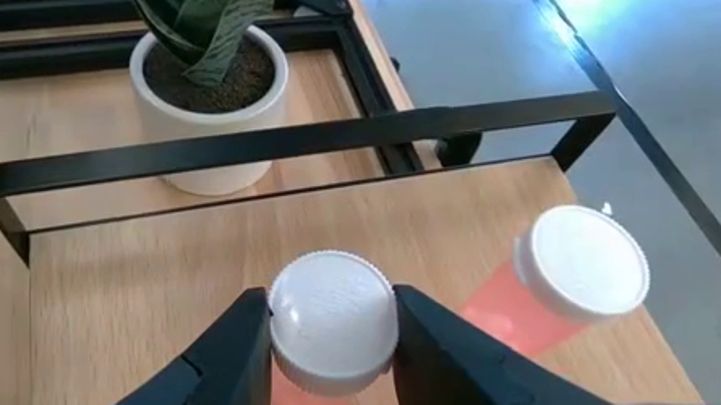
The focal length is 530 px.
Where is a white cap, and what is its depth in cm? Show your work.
Location: (331, 316)
Opposite edges: (332, 250), (332, 396)
Size in pixels = 396 − 250 = 146 px
Physical size ≈ 2.9 cm
Distance from the camera = focal length × physical size / size in pixels = 530 × 2.9 / 146 = 10.5 cm
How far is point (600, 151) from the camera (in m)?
1.609
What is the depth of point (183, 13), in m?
0.252
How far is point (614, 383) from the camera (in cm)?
16.2
